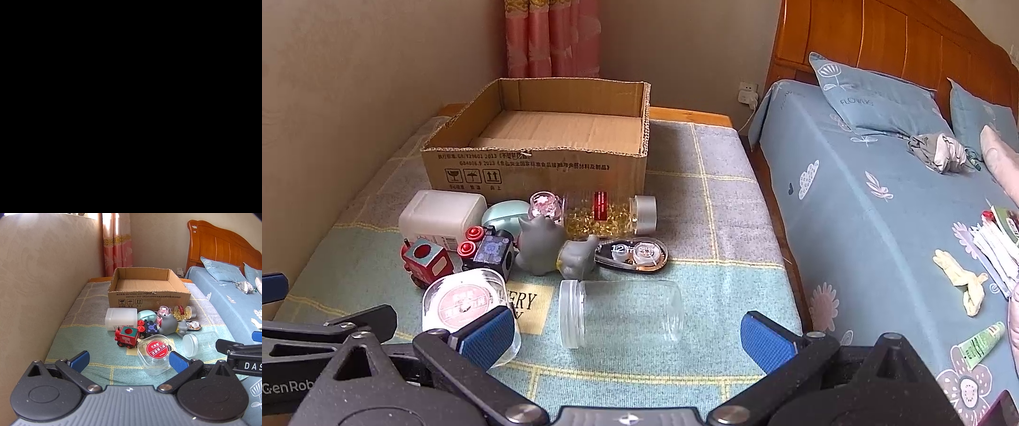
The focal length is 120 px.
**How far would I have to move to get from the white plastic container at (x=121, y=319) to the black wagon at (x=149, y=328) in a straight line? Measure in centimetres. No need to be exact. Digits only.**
8

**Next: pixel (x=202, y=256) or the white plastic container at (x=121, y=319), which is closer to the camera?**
white plastic container at (x=121, y=319)

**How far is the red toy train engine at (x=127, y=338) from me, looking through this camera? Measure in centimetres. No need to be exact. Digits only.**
27

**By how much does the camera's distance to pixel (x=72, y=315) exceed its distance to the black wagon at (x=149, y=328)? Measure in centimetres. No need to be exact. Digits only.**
8

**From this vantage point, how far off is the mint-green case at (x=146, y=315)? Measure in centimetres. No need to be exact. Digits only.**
35

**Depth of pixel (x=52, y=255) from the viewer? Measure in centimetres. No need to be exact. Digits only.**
27

